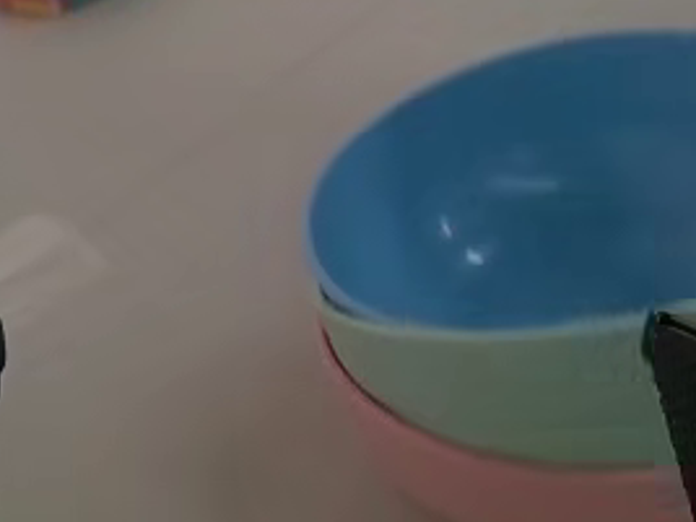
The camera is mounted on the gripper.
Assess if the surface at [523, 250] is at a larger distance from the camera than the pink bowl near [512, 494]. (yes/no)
yes
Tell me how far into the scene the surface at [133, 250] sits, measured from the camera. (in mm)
Roughly 412 mm.
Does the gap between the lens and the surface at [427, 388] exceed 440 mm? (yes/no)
no
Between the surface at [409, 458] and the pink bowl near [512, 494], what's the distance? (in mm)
roughly 25 mm
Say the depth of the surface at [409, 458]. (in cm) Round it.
24 cm or so.
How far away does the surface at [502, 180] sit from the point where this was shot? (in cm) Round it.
It's roughly 31 cm from the lens.
